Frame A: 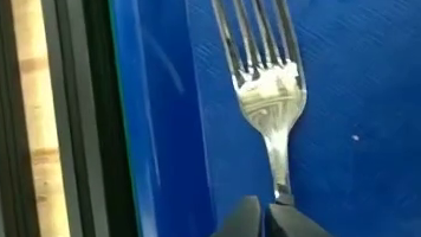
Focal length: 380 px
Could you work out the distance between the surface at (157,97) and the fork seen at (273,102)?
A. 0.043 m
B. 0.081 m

A. 0.043 m

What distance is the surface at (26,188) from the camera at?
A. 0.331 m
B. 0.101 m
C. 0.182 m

C. 0.182 m

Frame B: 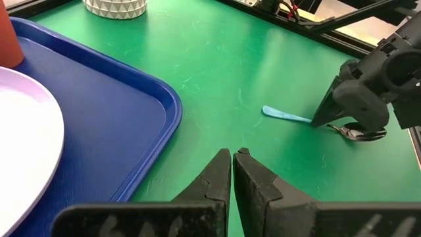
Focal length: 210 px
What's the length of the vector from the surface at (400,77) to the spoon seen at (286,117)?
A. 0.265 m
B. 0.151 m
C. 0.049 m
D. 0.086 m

B. 0.151 m

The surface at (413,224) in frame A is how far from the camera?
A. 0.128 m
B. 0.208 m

A. 0.128 m

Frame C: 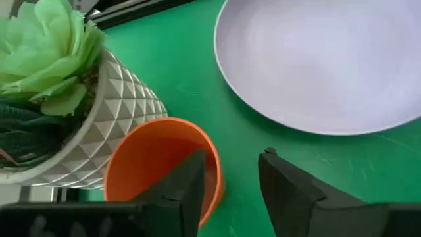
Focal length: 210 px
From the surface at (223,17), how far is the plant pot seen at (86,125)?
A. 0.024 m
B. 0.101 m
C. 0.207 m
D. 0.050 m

C. 0.207 m

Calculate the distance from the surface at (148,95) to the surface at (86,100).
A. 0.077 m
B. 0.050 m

A. 0.077 m

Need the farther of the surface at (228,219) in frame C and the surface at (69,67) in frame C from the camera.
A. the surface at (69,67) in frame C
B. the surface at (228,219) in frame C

B. the surface at (228,219) in frame C

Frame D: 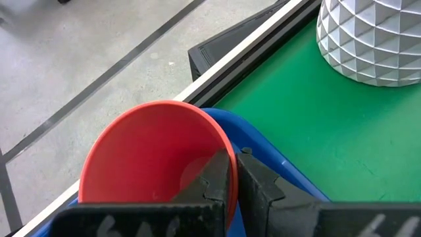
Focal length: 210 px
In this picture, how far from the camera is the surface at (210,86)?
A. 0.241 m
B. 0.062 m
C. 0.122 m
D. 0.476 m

A. 0.241 m

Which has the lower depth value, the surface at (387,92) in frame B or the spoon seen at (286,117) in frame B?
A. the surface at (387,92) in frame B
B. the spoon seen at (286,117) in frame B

A. the surface at (387,92) in frame B

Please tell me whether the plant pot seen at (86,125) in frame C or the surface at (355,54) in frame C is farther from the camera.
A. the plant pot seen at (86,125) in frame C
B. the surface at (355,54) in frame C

B. the surface at (355,54) in frame C

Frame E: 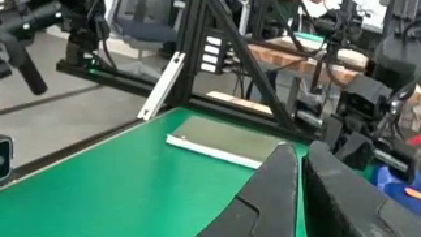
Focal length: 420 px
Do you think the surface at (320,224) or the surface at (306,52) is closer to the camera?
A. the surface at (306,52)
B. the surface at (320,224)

B. the surface at (320,224)

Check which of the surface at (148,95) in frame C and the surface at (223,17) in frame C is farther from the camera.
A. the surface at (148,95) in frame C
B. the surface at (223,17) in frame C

B. the surface at (223,17) in frame C

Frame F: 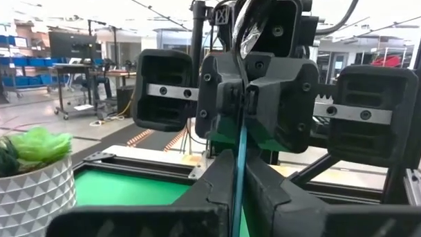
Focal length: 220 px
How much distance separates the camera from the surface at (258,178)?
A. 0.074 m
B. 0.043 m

A. 0.074 m

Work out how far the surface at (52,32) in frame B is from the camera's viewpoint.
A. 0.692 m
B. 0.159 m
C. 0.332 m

C. 0.332 m

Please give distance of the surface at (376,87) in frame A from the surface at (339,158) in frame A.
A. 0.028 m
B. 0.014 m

A. 0.028 m

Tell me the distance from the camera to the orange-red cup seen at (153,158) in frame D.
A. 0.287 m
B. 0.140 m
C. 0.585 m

B. 0.140 m

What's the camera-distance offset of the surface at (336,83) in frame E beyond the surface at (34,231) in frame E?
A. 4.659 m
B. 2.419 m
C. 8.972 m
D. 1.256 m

D. 1.256 m

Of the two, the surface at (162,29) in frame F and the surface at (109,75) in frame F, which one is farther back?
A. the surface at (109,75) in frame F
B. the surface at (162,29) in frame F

B. the surface at (162,29) in frame F

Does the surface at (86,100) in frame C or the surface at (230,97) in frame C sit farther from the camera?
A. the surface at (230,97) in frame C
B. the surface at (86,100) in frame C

A. the surface at (230,97) in frame C

